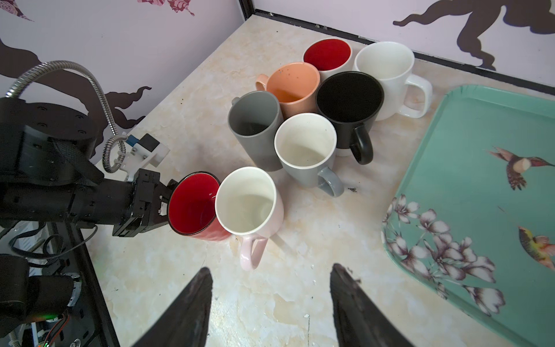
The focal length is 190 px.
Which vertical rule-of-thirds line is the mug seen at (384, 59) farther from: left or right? left
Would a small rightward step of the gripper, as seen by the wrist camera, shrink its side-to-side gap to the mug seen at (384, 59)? yes
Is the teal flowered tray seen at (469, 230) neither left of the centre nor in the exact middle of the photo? yes
